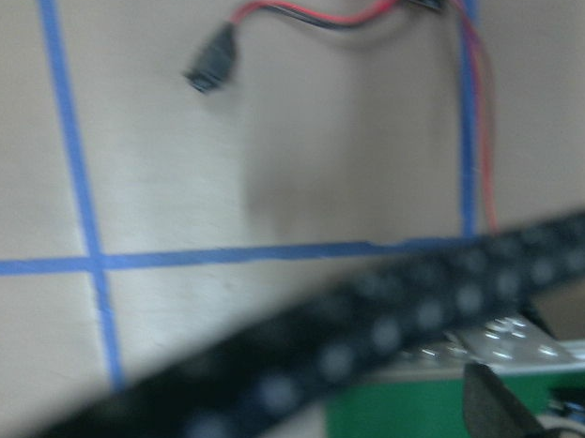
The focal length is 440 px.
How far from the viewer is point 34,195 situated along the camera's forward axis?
27.0 cm

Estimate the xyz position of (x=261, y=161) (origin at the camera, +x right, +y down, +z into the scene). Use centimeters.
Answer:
(-1.9, -3.6, 27.1)

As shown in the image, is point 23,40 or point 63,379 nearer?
point 23,40

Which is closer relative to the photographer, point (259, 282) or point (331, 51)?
point (331, 51)

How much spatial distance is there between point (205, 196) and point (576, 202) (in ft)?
0.788

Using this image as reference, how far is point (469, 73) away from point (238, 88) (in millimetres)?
141

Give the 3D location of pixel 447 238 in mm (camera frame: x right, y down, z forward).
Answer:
(101, 13, 285)

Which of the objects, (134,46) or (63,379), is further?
(63,379)

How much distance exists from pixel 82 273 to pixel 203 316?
8.3cm

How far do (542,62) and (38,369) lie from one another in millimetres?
381

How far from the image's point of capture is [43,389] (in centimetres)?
29.7

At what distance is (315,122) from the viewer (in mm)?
267

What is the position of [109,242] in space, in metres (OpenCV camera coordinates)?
(-0.117, 0.015, 0.278)

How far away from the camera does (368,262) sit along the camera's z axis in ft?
0.939

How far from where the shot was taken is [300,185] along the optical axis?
0.901 feet

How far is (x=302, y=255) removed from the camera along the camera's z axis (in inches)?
11.17

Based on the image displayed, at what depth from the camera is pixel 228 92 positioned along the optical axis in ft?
0.858

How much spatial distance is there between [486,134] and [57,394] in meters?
0.333

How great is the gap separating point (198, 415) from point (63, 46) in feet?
0.716

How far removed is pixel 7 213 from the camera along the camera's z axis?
0.892ft

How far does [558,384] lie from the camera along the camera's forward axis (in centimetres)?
23.0
